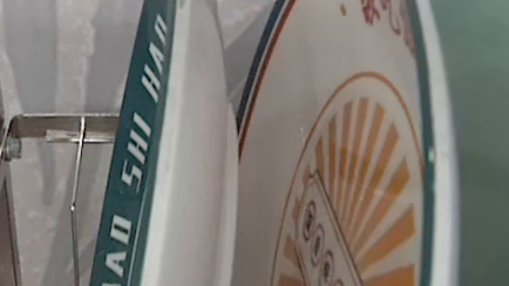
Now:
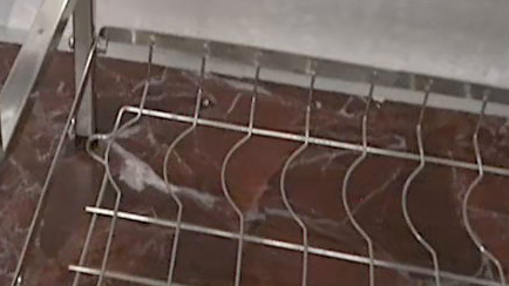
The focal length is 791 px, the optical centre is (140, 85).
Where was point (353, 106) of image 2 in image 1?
out of view
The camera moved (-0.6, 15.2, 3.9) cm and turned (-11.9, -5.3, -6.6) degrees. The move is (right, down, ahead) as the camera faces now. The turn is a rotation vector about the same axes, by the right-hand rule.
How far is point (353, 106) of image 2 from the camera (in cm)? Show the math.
Same point in image 1: out of view, so can't triangulate
Depth by eye ≈ 56.7 cm
